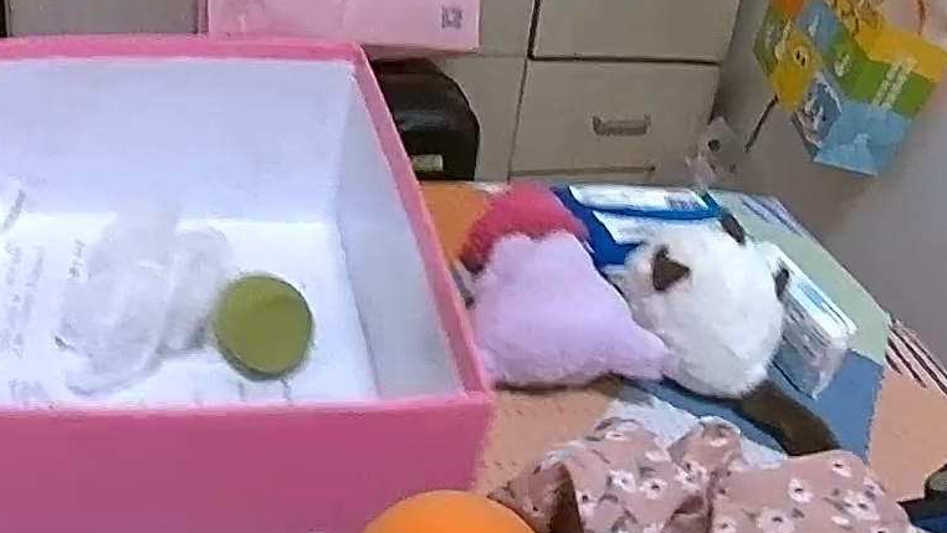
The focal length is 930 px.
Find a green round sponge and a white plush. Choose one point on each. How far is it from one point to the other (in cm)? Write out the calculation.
Green round sponge: pixel (260, 323), depth ≈ 40.3 cm
White plush: pixel (723, 319), depth ≈ 41.6 cm
Gap across the image ≈ 21.0 cm
Depth gap = 41.6 − 40.3 = 1.3 cm
Total distance = √(gap across the image² + depth gap²) = √(21.0² + 1.3²) = 21.0 cm
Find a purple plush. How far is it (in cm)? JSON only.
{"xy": [556, 309], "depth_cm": 42.2}
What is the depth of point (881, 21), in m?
0.898
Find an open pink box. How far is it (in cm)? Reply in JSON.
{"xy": [128, 471], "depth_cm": 23.5}
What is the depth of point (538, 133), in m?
1.365
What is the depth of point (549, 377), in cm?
42.0
